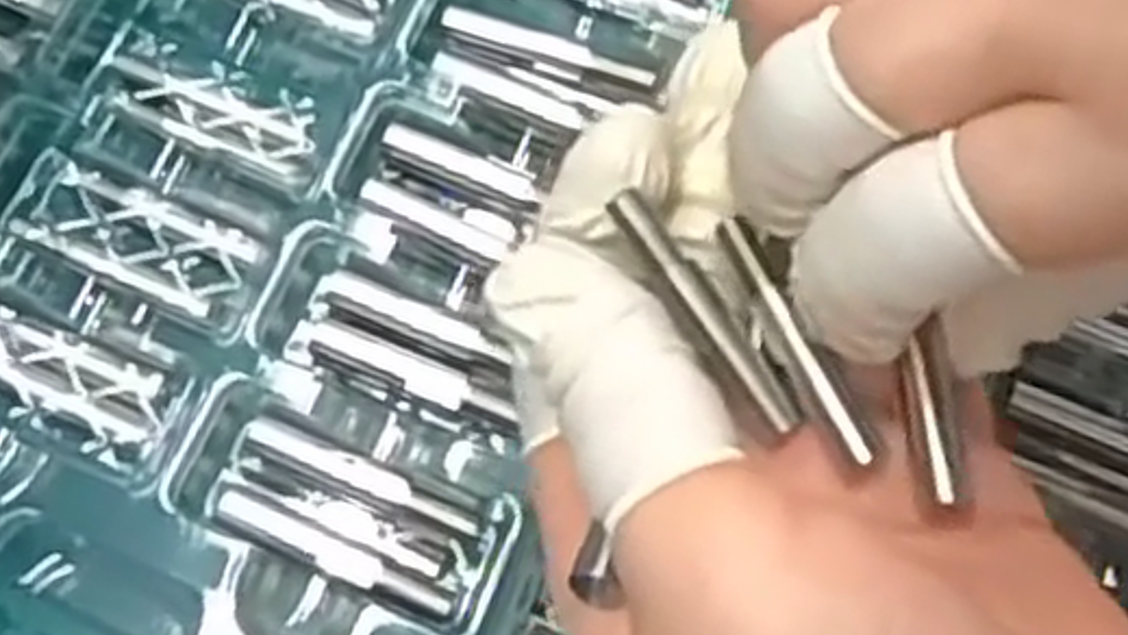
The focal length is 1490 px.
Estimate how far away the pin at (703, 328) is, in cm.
22.3
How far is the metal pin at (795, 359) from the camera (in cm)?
22.3
